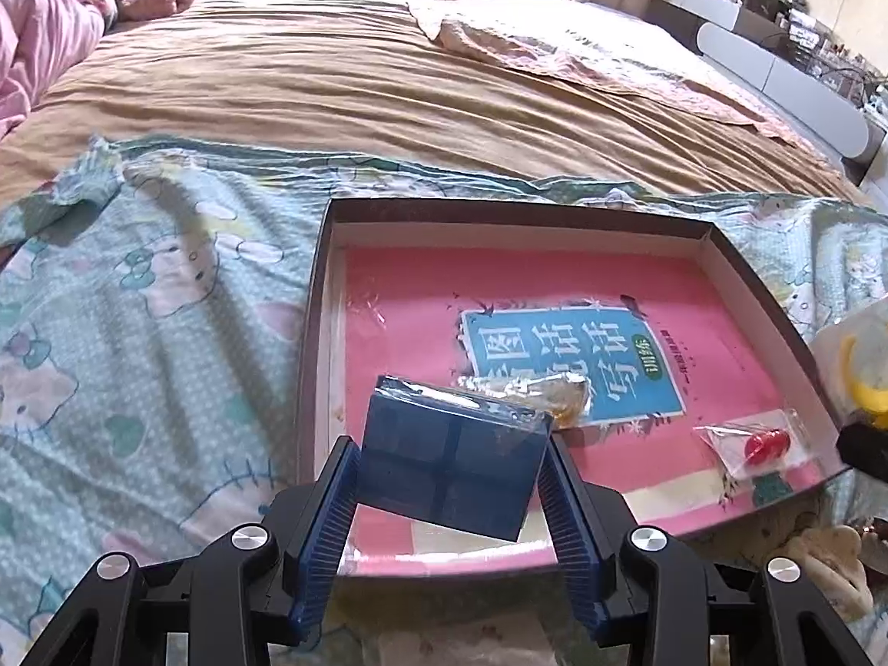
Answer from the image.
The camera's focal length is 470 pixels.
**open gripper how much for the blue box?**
0.043 metres

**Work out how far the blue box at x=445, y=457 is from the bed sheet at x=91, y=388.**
0.222 metres

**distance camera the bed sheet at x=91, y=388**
0.210 metres

